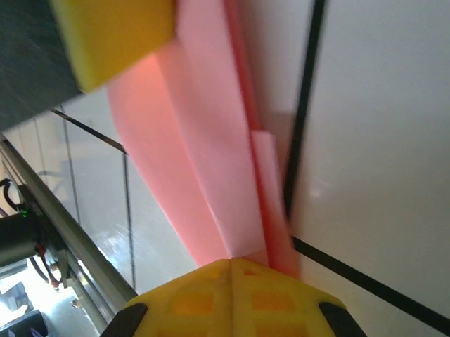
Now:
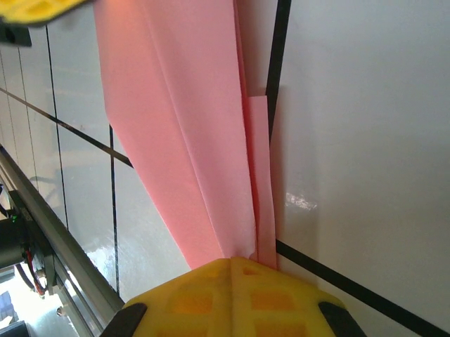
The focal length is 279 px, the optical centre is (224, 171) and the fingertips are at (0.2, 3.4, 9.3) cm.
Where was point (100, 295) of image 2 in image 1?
[113, 286]
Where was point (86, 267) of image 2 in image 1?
[99, 261]
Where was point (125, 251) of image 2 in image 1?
[138, 246]
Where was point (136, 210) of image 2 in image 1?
[148, 208]
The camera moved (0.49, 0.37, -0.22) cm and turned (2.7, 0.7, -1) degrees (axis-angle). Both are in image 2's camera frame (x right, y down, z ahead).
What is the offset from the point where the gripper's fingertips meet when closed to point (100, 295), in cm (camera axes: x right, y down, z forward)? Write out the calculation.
In image 1: (113, 286)
Lens distortion: small
Corrected for the turn = (113, 286) rotated by (-2.7, -0.7, 1) degrees = (105, 300)
Shift in x = 105 − 100 = 5 px, too small to triangulate
Depth ≈ 21.6 cm
Right of the camera = (x − centre x) × depth ÷ focal length = (100 − 224) × 21.6 ÷ 279 = -9.6 cm
Down from the camera = (y − centre y) × depth ÷ focal length = (295 − 171) × 21.6 ÷ 279 = 9.6 cm
Offset = (right, down, depth) − fingertips = (-9.6, 9.6, 21.6) − (0.2, 3.4, 9.3) = (-9.8, 6.2, 12.3) cm
Would the fingertips close on that exact spot? no
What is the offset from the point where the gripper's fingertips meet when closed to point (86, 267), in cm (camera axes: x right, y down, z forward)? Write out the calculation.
In image 1: (99, 261)
Lens distortion: small
Corrected for the turn = (99, 261) rotated by (-2.7, -0.7, 1) degrees = (91, 274)
Shift in y = 274 − 267 = 7 px, too small to triangulate
Depth ≈ 23.2 cm
Right of the camera ≈ -11.6 cm
Down from the camera ≈ 8.1 cm
Offset = (right, down, depth) − fingertips = (-11.6, 8.1, 23.2) − (0.2, 3.4, 9.3) = (-11.8, 4.7, 13.9) cm
Would the fingertips close on that exact spot? no
